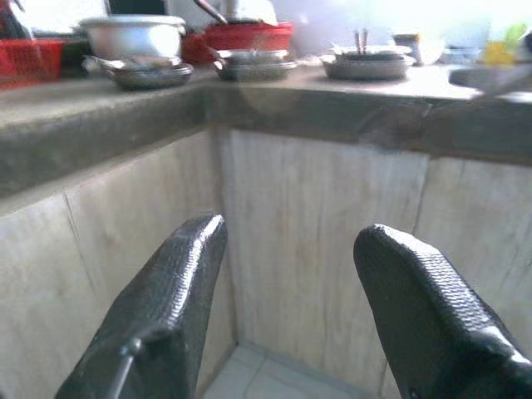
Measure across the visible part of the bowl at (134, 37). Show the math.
Actual span: about 20.8 cm
Edge pixels: (89, 37), (180, 37)
Span in the image = 180 - 89 = 91 px
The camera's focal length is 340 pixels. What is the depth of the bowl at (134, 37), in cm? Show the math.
Distance from the camera = focal length * actual span / span in the image = 340 * 20.8 / 91 = 77.7 cm
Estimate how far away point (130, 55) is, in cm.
77.8
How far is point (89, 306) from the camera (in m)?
0.523
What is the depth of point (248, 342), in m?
1.041
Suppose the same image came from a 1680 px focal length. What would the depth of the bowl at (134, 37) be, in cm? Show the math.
Distance from the camera = focal length * actual span / span in the image = 1680 * 20.8 / 91 = 384.0 cm
